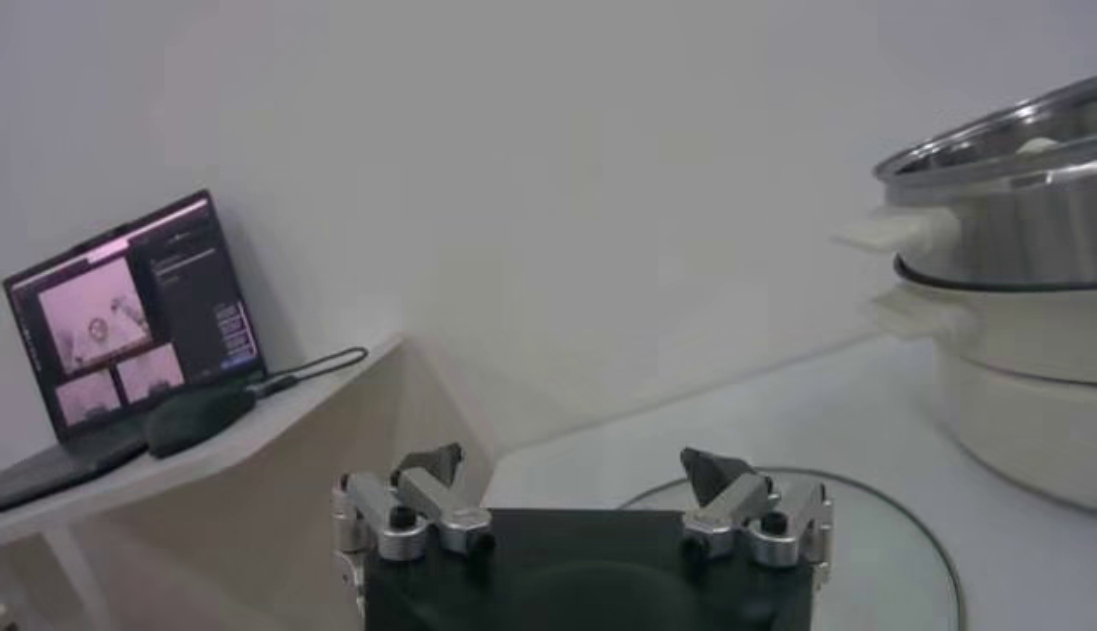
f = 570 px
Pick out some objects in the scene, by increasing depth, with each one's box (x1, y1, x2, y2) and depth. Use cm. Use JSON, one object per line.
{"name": "white electric steamer pot", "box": [838, 79, 1097, 508], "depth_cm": 30.2}
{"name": "round glass lid", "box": [622, 468, 965, 631], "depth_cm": 35.1}
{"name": "black laptop", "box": [0, 190, 266, 511], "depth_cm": 75.0}

